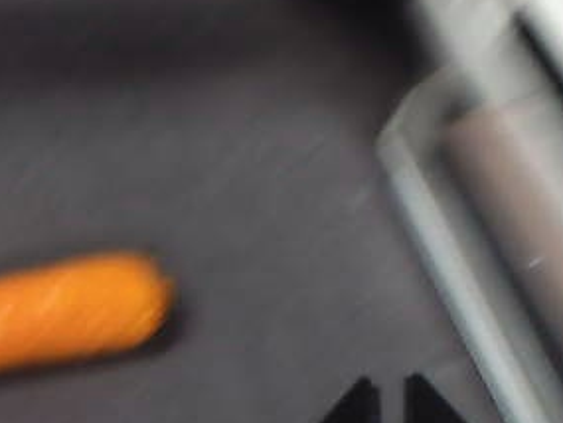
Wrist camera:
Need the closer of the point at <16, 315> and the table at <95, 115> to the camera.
the point at <16, 315>
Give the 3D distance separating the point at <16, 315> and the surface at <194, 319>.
0.097 metres
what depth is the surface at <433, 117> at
0.509 metres
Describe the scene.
A rounded, elongated item, possibly a carrot, lies on a flat surface and is cut off by the photo's edge. On the right is part of a pale, metallic-looking frame or container with something brownish inside its rim. Two dark gripper tips show at the bottom, and the image is rather blurry.
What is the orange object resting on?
The orange object is resting on the dark grey surface.
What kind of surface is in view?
A dark grey, flat surface.
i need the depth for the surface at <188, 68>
0.582 metres
